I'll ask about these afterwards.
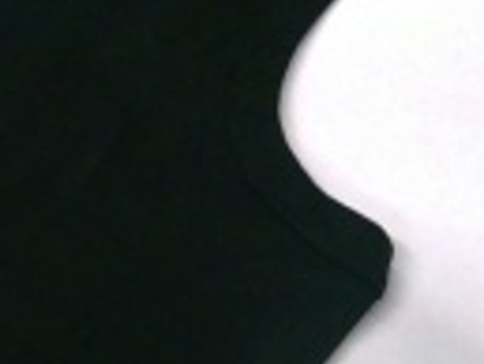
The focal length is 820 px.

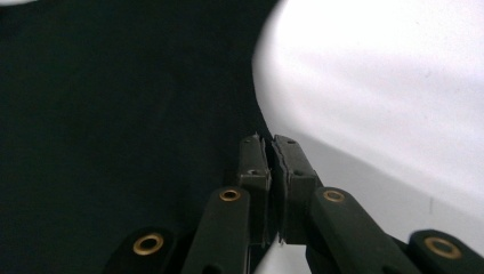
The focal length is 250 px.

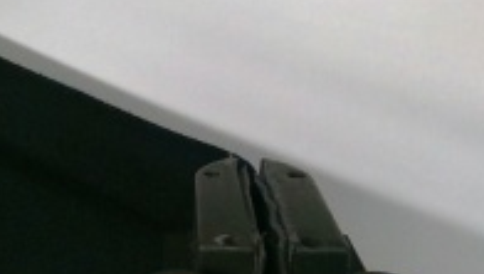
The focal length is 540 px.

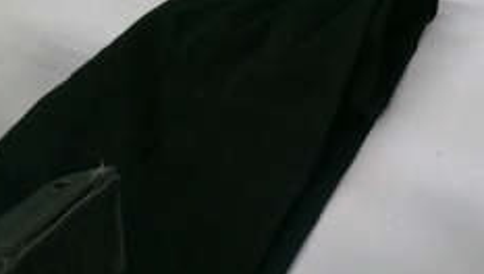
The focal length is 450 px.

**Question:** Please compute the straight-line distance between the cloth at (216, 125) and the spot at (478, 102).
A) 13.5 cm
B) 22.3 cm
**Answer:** A

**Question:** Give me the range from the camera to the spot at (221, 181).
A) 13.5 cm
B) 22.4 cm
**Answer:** B

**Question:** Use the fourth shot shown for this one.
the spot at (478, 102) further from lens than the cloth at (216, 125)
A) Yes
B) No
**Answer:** B

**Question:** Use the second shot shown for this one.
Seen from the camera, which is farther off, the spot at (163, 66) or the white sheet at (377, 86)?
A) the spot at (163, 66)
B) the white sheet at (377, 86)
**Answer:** A

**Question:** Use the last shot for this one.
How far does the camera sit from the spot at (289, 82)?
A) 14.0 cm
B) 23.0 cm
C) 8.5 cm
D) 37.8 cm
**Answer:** B

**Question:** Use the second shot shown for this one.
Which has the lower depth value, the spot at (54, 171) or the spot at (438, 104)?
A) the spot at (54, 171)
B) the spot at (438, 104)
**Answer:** B

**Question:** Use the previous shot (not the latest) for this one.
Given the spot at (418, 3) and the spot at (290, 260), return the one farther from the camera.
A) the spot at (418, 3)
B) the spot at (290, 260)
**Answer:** A

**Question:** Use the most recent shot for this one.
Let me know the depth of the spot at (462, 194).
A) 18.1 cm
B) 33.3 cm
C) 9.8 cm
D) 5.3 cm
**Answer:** A

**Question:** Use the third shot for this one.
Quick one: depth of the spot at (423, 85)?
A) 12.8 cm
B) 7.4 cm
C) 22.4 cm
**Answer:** C

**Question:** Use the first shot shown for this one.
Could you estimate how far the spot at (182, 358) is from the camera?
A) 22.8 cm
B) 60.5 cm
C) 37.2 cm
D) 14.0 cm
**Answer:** A

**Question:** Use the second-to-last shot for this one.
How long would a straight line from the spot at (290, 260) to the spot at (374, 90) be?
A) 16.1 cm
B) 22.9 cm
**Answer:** A

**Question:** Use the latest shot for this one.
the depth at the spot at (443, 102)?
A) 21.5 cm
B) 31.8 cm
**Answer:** A

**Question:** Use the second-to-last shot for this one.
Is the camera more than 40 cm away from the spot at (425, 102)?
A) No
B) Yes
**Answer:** A

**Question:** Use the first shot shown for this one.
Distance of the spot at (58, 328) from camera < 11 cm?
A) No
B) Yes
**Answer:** A

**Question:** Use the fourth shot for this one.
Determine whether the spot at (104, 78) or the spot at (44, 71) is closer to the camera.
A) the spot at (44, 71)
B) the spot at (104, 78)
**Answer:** B

